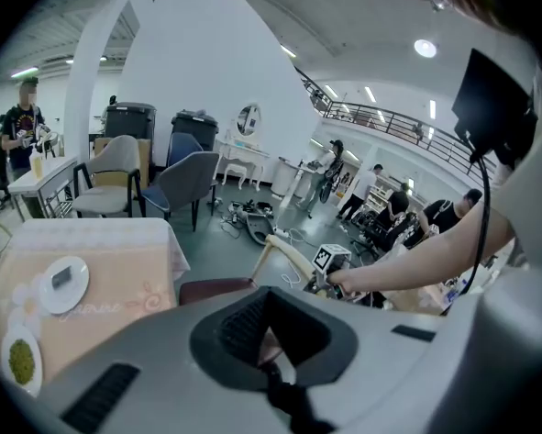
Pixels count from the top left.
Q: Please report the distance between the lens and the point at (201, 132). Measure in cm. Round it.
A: 143cm
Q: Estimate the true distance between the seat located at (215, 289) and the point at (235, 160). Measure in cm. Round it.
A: 235cm
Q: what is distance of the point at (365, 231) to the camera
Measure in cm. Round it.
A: 224cm
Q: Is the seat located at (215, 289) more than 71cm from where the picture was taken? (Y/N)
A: N
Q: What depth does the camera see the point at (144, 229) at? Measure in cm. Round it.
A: 34cm
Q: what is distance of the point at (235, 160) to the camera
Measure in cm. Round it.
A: 240cm
